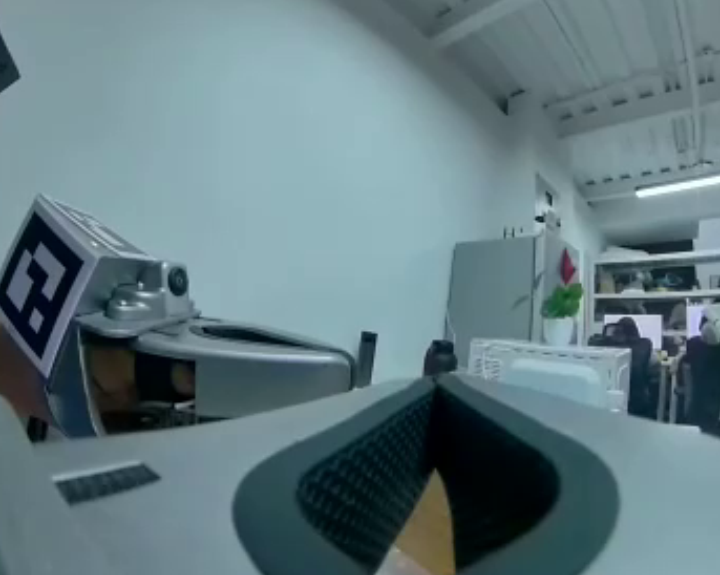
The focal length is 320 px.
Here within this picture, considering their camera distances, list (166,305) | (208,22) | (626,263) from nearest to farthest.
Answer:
(166,305) < (208,22) < (626,263)

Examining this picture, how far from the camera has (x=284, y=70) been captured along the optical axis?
3.529 ft

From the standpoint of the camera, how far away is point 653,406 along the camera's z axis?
1.846m

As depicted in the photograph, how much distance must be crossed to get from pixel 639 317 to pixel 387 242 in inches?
101.86

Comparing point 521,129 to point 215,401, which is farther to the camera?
point 521,129

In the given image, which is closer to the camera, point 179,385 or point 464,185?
point 179,385

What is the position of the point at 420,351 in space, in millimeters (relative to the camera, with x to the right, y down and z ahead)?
(288, 319, 1551)

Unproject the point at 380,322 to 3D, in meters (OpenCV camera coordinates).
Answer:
(0.089, 0.153, 1.417)

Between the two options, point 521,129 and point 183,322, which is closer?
point 183,322

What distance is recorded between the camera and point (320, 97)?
3.854 feet

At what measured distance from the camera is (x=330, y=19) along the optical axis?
1.144 m

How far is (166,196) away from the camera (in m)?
0.932

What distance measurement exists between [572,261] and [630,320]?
1399mm

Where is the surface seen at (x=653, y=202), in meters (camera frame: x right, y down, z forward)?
(3.432, -0.847, 2.611)

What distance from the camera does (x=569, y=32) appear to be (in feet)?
4.012

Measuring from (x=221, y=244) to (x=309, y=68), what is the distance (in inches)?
31.30

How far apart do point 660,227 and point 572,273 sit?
3.139 meters

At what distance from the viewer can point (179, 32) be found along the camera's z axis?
2.778ft

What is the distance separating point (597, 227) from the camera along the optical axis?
10.606 ft

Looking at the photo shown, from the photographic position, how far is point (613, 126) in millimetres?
1715

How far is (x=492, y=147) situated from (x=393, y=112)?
0.888 meters

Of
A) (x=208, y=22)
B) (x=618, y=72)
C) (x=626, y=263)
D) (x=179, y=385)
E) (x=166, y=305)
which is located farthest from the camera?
(x=626, y=263)

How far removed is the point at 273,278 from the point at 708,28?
2729 mm
